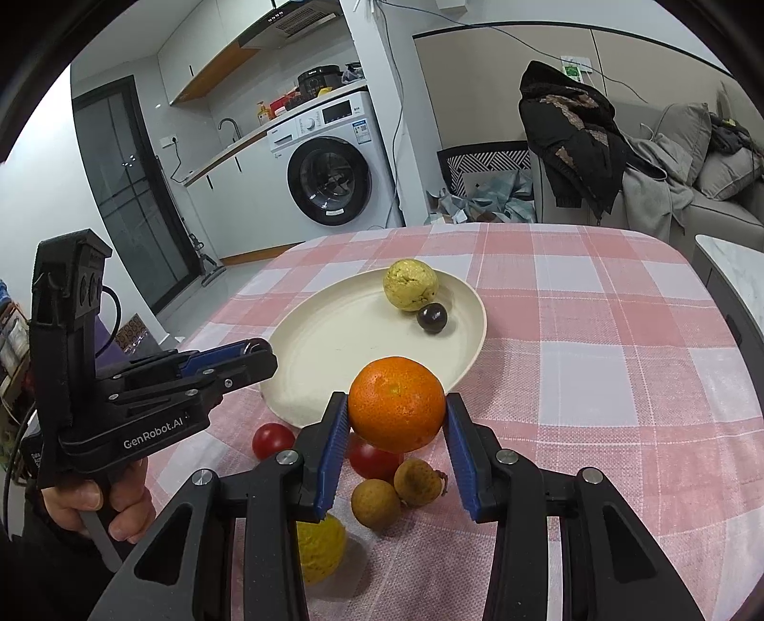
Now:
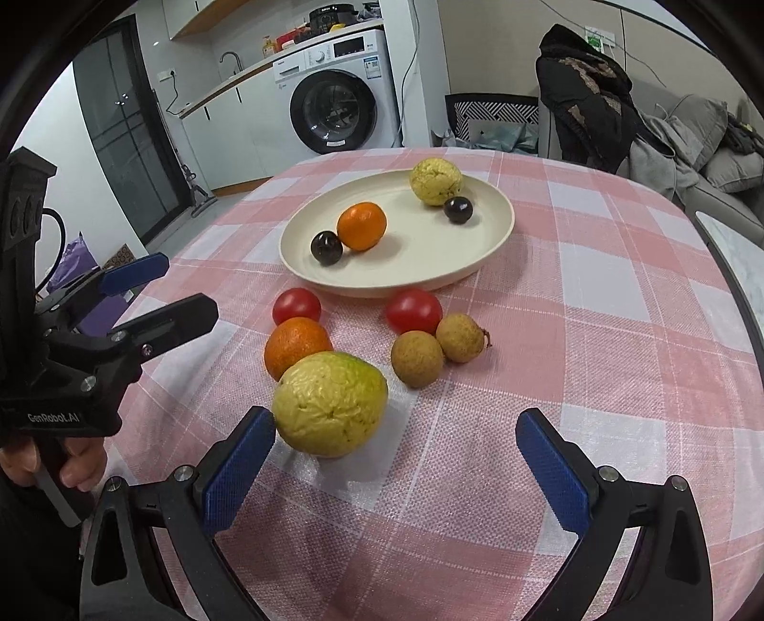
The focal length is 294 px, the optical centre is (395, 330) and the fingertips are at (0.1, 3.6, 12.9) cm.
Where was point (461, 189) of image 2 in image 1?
[437, 291]
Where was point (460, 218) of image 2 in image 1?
[434, 328]
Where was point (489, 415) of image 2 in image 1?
[445, 553]
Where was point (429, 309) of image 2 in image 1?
[387, 457]
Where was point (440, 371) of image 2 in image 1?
[400, 513]
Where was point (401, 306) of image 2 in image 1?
[361, 454]
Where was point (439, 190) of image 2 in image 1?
[411, 298]
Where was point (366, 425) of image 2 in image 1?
[322, 569]
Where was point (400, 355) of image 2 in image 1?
[356, 507]
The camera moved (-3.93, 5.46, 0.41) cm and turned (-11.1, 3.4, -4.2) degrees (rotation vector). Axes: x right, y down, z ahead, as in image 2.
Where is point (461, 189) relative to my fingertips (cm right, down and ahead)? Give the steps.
Same point in image 1: (437, 291)
Lens distortion: too large to triangulate
Estimated depth ~ 27.1 cm
Right of the camera ~ 6.9 cm
Down from the camera ~ -14.5 cm
Offset = (right, down, depth) - fingertips = (6.9, -14.5, 27.1) - (0.1, 3.6, 12.9) = (6.8, -18.1, 14.2) cm
Between the fingers? no
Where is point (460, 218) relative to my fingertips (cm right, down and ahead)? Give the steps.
Same point in image 1: (434, 328)
Lens distortion: too large to triangulate
Estimated depth ~ 25.6 cm
Right of the camera ~ 6.1 cm
Down from the camera ~ -10.5 cm
Offset = (right, down, depth) - fingertips = (6.1, -10.5, 25.6) - (0.1, 3.6, 12.9) = (6.0, -14.1, 12.7) cm
Between the fingers? no
